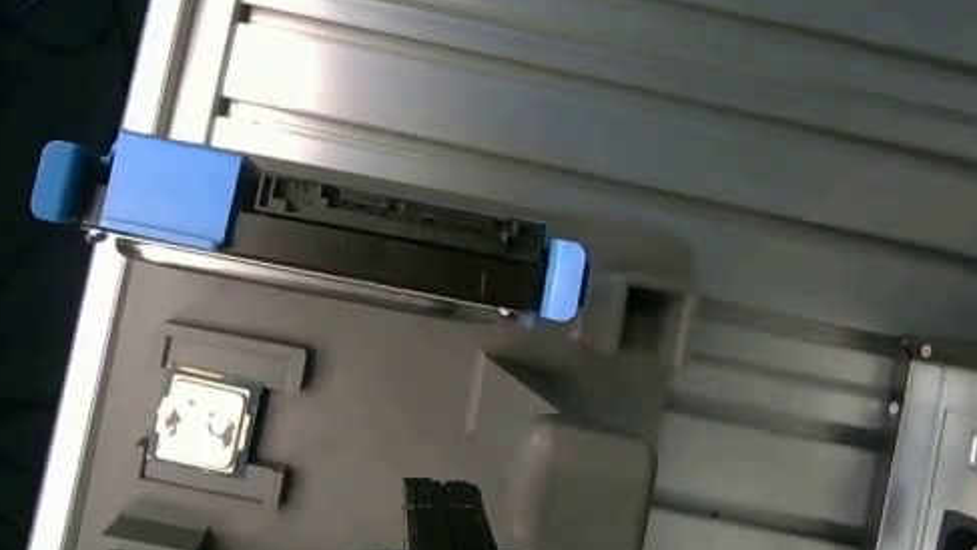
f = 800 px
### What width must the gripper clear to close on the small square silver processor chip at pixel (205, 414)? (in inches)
Approximately 1.4in.

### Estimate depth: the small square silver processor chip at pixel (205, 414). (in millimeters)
Approximately 302mm.

